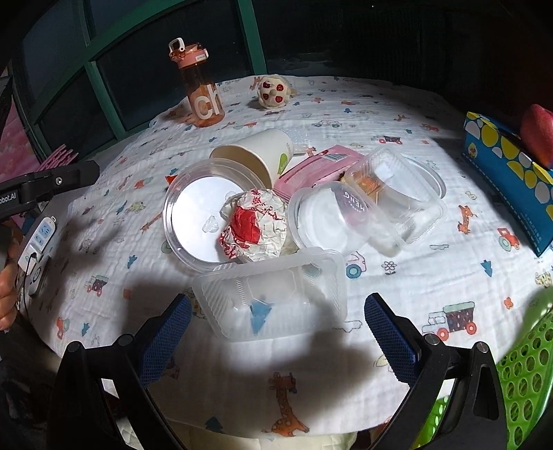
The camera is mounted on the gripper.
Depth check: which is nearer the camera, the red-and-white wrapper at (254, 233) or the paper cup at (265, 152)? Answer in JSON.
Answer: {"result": "red-and-white wrapper"}
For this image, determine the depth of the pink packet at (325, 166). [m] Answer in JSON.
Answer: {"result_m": 0.223}
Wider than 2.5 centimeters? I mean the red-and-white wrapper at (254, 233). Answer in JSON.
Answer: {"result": true}
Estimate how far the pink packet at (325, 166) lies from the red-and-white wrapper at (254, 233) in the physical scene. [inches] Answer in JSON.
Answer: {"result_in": 5.2}
